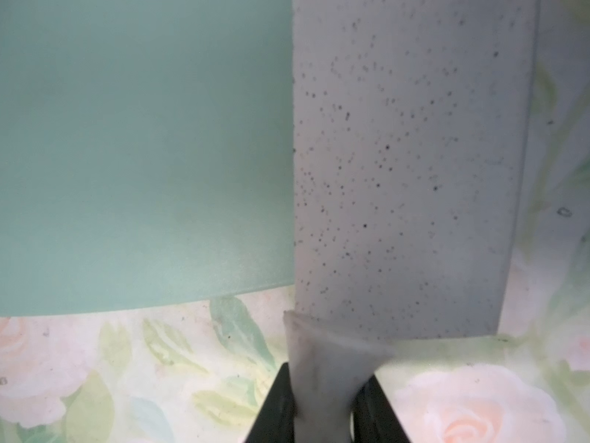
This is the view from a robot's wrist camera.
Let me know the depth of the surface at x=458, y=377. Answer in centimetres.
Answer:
11.4 cm.
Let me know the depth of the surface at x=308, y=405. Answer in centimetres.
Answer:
7.9 cm.
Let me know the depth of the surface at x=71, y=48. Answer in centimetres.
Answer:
12.2 cm.
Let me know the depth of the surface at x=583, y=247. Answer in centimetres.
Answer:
9.7 cm.
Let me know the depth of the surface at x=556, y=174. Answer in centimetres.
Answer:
9.6 cm.
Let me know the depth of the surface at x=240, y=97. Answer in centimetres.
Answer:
11.3 cm.
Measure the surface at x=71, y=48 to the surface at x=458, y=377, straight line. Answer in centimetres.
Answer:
23.0 cm.
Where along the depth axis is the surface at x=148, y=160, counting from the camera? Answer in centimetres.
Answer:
12.4 cm.
